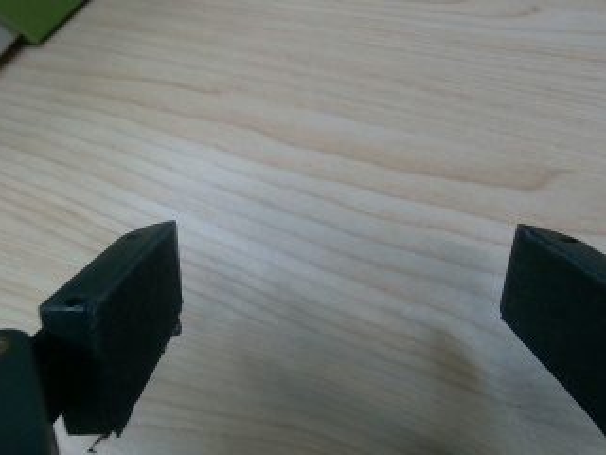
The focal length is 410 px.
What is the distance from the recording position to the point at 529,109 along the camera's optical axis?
158mm

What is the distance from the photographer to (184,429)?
10.7 cm

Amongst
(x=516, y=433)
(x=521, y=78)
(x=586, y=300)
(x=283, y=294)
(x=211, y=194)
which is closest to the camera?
(x=586, y=300)

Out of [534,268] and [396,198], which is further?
[396,198]

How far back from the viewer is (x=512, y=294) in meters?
0.09

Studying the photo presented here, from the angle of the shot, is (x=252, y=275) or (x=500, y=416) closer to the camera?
(x=500, y=416)

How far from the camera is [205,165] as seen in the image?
153mm

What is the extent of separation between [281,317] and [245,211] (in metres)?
0.04

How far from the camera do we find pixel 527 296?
8.6 cm

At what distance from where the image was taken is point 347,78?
17.4 cm

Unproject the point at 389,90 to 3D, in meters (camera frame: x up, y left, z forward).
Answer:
(0.056, -0.035, 0.169)

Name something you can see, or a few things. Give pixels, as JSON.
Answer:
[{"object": "green lid", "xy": [36, 16]}]

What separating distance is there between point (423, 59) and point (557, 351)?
13.8 centimetres

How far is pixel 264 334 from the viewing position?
0.12 meters

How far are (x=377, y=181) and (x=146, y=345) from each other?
9.6 centimetres

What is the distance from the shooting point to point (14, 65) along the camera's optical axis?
0.19 metres

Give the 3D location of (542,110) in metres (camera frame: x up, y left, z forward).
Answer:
(0.045, -0.092, 0.158)

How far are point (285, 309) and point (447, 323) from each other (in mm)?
47
